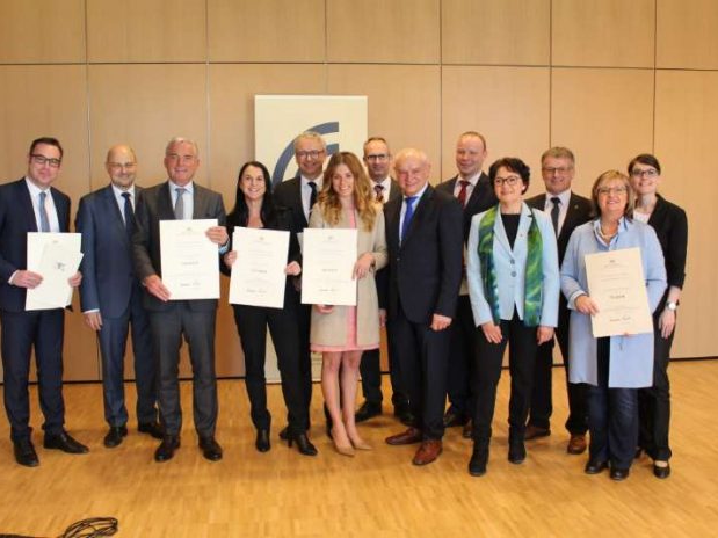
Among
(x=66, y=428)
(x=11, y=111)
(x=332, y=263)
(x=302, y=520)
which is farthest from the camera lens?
(x=11, y=111)

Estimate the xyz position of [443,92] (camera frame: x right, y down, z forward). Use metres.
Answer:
(0.71, -1.49, 5.85)

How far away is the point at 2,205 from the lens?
3708mm

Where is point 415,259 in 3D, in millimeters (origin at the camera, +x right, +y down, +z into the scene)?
(296, -51, 3620)

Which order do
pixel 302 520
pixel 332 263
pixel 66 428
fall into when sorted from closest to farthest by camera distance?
pixel 302 520 < pixel 332 263 < pixel 66 428

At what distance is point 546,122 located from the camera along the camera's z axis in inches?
236

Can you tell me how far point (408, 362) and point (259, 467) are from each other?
986 mm

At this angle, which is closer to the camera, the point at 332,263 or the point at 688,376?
the point at 332,263

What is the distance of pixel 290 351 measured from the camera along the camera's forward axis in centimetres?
382

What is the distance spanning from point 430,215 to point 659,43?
3722 millimetres

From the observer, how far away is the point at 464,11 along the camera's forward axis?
5.80 meters

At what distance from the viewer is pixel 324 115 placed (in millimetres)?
5609

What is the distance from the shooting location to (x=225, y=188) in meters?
5.73

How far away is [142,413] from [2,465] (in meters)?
0.79

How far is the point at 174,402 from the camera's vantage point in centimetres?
384

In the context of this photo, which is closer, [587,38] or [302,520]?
[302,520]

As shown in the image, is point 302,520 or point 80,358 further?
point 80,358

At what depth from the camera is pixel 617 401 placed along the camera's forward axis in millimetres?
3522

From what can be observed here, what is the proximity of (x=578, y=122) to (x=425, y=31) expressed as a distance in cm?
154

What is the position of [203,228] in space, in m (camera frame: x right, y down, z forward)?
(-0.82, -0.21, 3.64)

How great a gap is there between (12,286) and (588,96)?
4774 mm

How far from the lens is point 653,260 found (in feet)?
11.3

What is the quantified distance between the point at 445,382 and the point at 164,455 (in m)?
1.60
